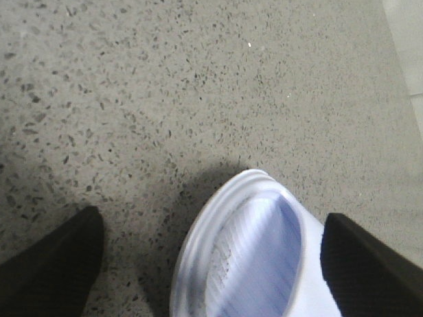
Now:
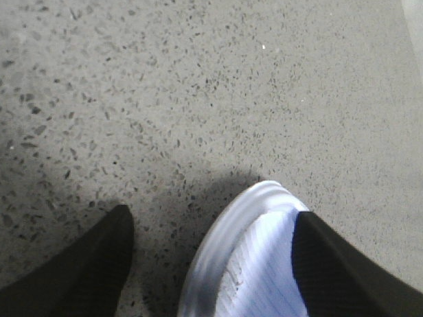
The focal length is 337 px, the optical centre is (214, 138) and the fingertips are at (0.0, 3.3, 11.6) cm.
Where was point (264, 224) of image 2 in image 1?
[251, 210]
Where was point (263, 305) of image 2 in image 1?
[252, 287]
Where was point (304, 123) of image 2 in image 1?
[290, 118]
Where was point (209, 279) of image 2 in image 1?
[198, 262]
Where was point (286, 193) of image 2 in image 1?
[271, 181]
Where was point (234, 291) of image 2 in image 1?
[224, 272]
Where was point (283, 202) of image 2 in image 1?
[270, 190]
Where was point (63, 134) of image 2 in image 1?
[61, 122]
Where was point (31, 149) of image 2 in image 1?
[32, 135]
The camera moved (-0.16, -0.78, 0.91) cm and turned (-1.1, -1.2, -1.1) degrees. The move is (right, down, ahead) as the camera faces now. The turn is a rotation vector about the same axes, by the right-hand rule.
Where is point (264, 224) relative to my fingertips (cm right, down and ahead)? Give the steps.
Same point in image 1: (251, 210)
Lens distortion: small
Without the rotation = (251, 210) rotated by (1.1, 1.2, 1.1) degrees = (257, 204)
Parallax in y = 204 − 224 = -20 px
Pixels from centre = 204 − 138 = 66 px
Depth = (focal length × move down − pixels from centre × move ahead) ÷ parallax = (337 × (-0.78) − 66 × 0.91) ÷ (-20) = (-262.86 − 60.06) ÷ (-20) = -322.92 ÷ (-20) = 16.1 cm
Right of the camera = (x − centre x) × depth ÷ focal length = (264 − 214) × 16.1 ÷ 337 = 2.4 cm
Down from the camera = (y − centre y) × depth ÷ focal length = (224 − 138) × 16.1 ÷ 337 = 4.1 cm
Offset = (right, down, depth) − fingertips = (2.4, 4.1, 16.1) − (0.0, 3.3, 11.6) = (2.4, 0.8, 4.5) cm
If I closed now, would that point be between the fingertips? no
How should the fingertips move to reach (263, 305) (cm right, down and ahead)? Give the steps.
Same point in image 1: (252, 287)
Lens distortion: small
Without the rotation = (252, 287) rotated by (1.1, 1.2, 1.1) degrees = (256, 280)
Parallax in y = 280 − 305 = -25 px
Pixels from centre = 280 − 138 = 142 px
Depth = (focal length × move down − pixels from centre × move ahead) ÷ parallax = (337 × (-0.78) − 142 × 0.91) ÷ (-25) = (-262.86 − 129.22) ÷ (-25) = -392.08 ÷ (-25) = 15.7 cm
Right of the camera = (x − centre x) × depth ÷ focal length = (263 − 214) × 15.7 ÷ 337 = 2.3 cm
Down from the camera = (y − centre y) × depth ÷ focal length = (305 − 138) × 15.7 ÷ 337 = 7.8 cm
Offset = (right, down, depth) − fingertips = (2.3, 7.8, 15.7) − (0.0, 3.3, 11.6) = (2.3, 4.5, 4.1) cm
If I closed now, would that point be between the fingertips? no
